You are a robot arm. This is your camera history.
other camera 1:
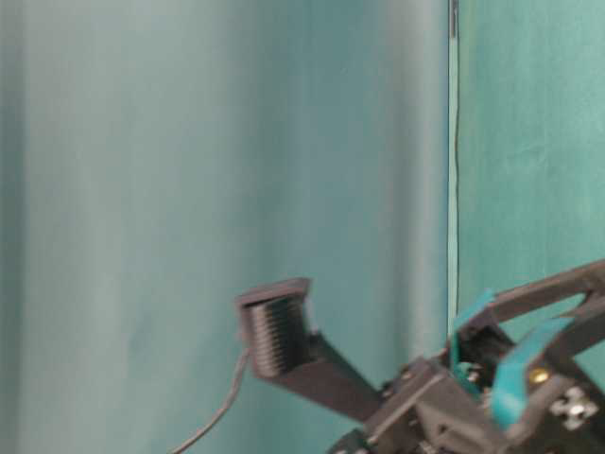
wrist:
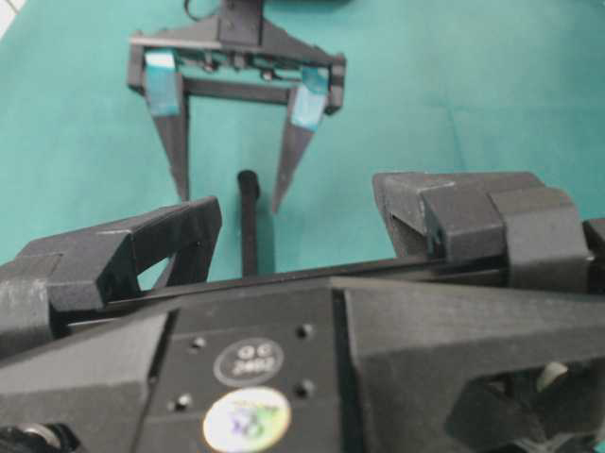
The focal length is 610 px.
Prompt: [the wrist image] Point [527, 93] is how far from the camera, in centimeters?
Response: Roughly 53.7cm

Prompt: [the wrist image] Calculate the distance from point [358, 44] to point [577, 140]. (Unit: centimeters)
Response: Roughly 23.8cm

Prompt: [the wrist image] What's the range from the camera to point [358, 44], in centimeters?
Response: Roughly 62.0cm

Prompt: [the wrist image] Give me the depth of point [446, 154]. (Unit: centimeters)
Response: Roughly 50.6cm

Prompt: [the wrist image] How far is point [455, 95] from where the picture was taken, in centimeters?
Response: Roughly 54.9cm

